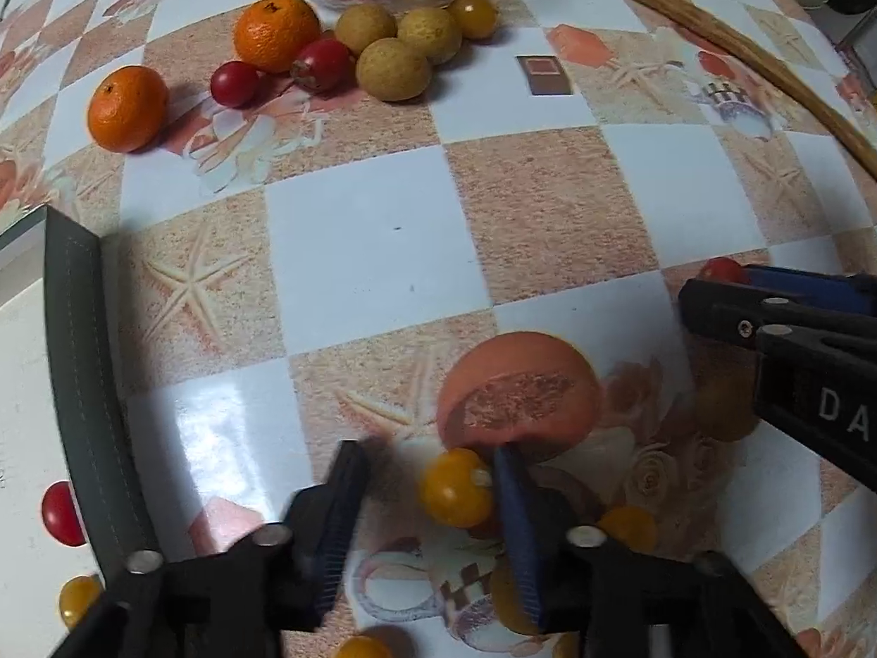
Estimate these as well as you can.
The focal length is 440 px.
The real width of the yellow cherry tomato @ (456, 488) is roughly 2.0 centimeters.
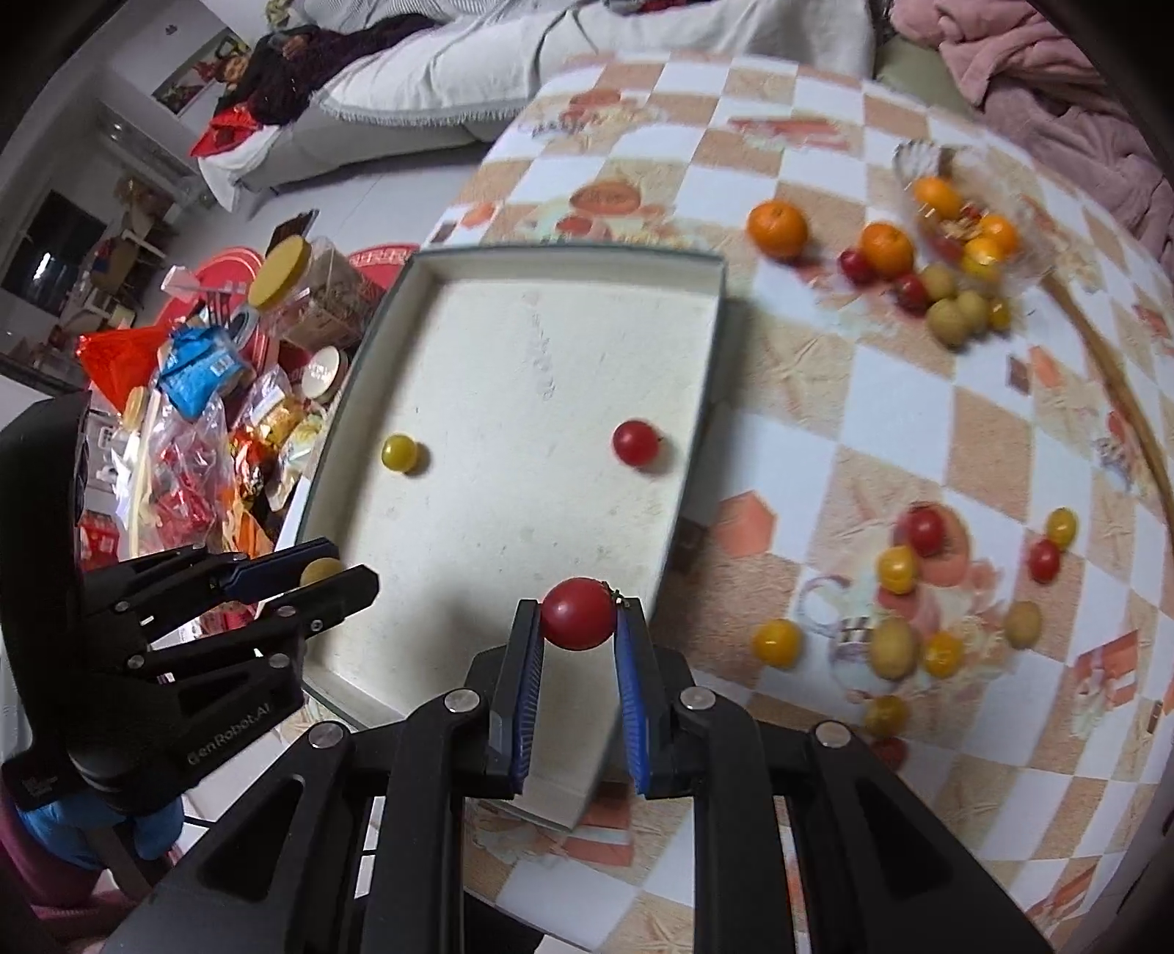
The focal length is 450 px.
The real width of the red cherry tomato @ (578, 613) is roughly 2.0 centimeters.
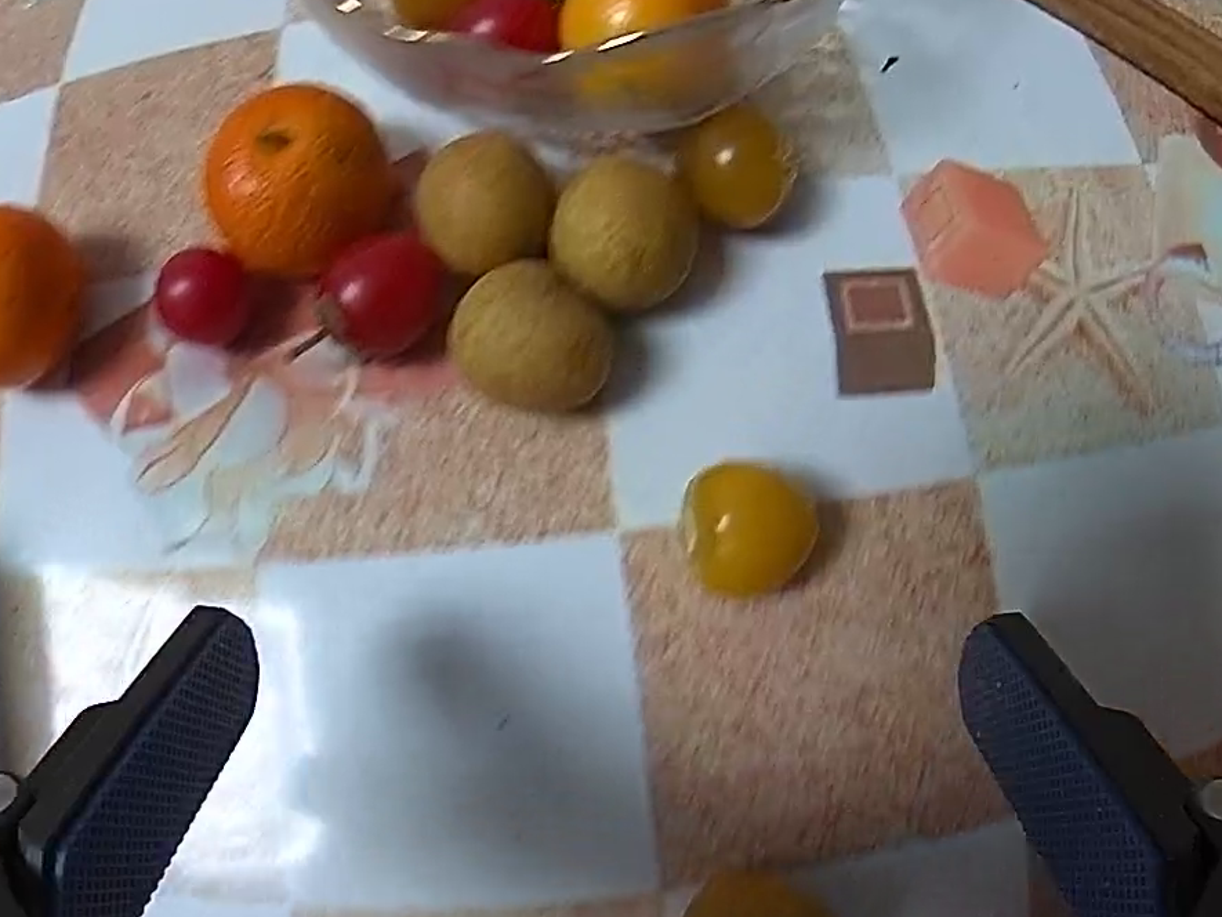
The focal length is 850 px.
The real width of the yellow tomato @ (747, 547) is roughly 2.2 centimeters.
